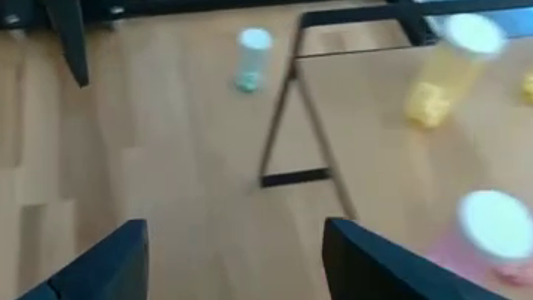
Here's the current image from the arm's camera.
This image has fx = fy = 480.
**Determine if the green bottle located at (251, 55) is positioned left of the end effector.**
No.

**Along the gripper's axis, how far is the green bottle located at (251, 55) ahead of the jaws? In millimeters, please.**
Looks like 340 mm.

